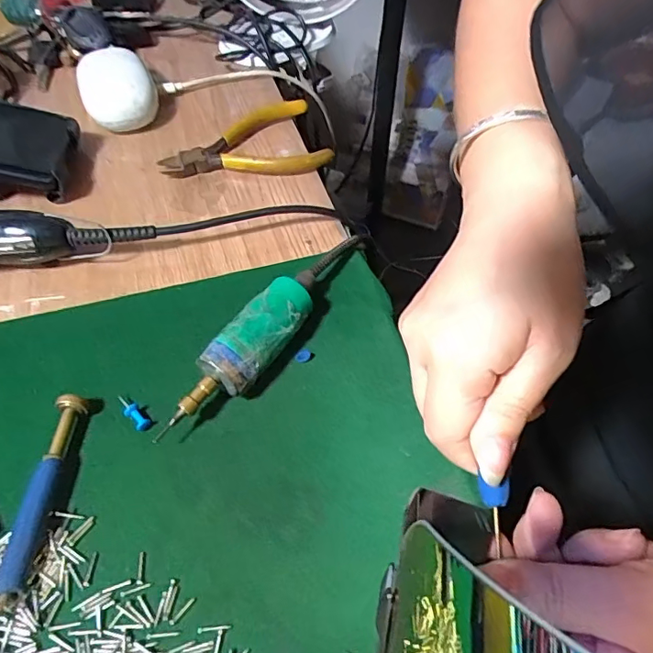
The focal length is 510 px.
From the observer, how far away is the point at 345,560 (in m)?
0.214

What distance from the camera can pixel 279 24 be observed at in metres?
0.483

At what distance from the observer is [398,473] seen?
0.236m

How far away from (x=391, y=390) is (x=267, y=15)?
1.314 feet

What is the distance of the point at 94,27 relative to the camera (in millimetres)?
452

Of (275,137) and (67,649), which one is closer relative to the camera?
(67,649)

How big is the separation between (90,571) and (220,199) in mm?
238

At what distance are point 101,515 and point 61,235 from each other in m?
0.168

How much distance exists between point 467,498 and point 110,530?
0.158m

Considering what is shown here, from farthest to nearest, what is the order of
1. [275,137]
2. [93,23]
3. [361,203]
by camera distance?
[361,203] > [93,23] > [275,137]

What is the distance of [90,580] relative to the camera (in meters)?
0.211

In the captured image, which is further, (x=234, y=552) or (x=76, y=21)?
(x=76, y=21)

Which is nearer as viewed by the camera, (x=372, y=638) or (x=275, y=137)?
(x=372, y=638)

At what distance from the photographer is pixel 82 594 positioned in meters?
0.208

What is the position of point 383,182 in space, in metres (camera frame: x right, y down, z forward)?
(0.165, -0.416, 1.476)

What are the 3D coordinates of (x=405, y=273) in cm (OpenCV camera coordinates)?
(21.1, -14.0, 136.5)

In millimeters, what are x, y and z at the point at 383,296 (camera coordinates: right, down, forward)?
(33, -17, 299)

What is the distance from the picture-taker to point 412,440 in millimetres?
245

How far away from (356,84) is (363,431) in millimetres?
1320

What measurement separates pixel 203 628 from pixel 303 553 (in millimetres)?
47

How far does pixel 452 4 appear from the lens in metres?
1.251

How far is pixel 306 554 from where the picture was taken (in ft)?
0.706

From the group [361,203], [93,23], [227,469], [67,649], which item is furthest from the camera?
[361,203]
